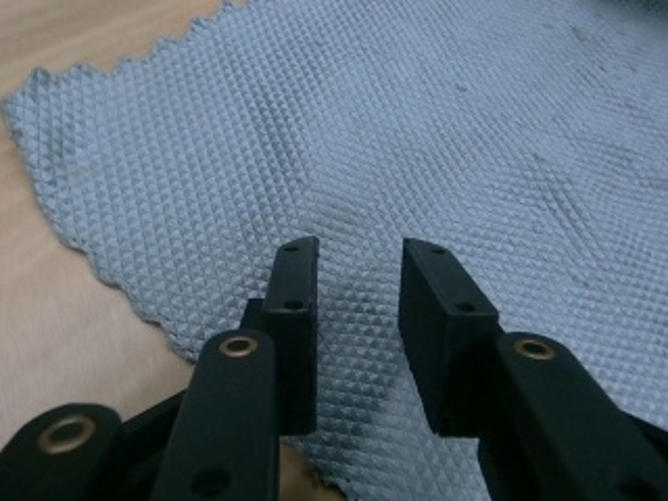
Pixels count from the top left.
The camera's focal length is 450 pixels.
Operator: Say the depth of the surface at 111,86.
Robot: It's about 12.0 centimetres away.
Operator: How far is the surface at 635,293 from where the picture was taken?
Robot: Its depth is about 12.0 centimetres.
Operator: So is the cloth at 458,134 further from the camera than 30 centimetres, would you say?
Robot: no
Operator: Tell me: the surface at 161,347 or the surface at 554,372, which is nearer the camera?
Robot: The surface at 554,372 sits closer.
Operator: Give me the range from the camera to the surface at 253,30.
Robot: Around 14.8 centimetres.
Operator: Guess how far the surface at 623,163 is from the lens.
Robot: The camera is 16.4 centimetres from the surface at 623,163.
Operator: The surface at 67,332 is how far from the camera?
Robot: It's about 10.3 centimetres away.
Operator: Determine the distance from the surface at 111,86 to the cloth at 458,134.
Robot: Roughly 10.4 centimetres in a straight line.
